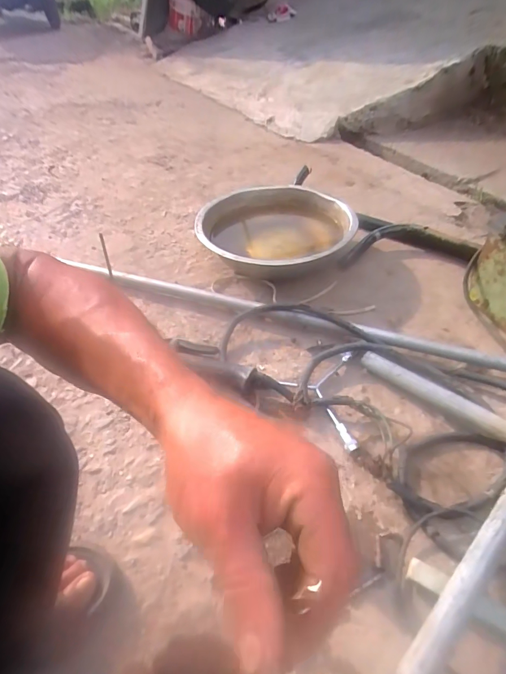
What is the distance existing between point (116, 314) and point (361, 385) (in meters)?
0.53

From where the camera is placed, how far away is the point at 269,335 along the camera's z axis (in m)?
0.83

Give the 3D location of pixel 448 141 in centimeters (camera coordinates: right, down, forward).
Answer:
(78.4, -78.2, 159.5)

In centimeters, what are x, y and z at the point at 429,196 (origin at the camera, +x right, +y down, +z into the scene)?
(55.8, -44.6, 125.9)

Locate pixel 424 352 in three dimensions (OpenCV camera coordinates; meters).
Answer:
(0.321, 0.029, 0.742)

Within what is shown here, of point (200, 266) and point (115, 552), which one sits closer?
point (115, 552)

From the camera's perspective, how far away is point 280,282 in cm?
94.9

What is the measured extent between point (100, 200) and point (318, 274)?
0.82 meters

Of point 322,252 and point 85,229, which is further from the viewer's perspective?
point 85,229

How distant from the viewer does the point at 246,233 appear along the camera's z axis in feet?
3.51

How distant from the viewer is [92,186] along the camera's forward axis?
4.623 feet

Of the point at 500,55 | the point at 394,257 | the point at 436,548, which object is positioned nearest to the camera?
the point at 436,548

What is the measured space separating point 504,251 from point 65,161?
1.61 metres

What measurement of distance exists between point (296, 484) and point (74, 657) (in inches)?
18.12

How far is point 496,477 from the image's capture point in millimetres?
583

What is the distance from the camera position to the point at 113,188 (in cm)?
138.5

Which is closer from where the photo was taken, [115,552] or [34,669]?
[34,669]

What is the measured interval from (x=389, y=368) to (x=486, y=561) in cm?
32.1

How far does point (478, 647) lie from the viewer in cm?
43.3

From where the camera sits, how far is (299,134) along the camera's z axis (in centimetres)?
170.9

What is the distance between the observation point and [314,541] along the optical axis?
16.8 centimetres

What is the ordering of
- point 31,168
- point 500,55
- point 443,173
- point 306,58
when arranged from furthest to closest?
1. point 306,58
2. point 500,55
3. point 31,168
4. point 443,173

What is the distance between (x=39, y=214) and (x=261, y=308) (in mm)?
900
